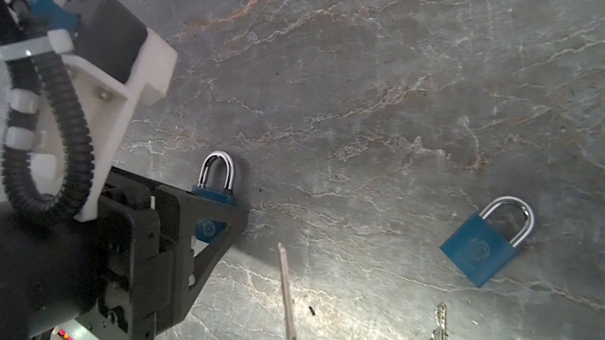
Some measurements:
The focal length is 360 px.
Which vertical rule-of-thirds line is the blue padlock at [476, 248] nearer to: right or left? Right
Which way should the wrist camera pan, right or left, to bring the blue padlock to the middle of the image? Right
